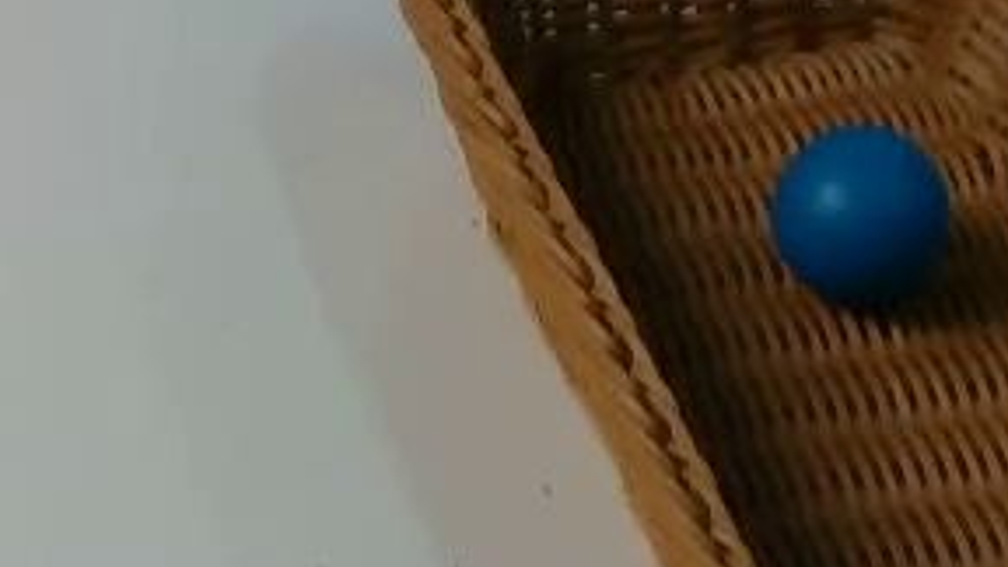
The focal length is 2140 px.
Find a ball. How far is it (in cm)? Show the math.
Position in the image: (862, 211)
Opposite edges: (823, 294), (902, 135)
Apparent size = sqrt((902 - 823)**2 + (294 - 135)**2) = 178 px
Actual size ~ 4.4 cm
Distance = focal length * actual size / apparent size = 2140 * 4.4 / 178 = 52.9 cm
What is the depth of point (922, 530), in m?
0.514
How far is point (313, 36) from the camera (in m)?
0.639
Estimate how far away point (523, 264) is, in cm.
51.7
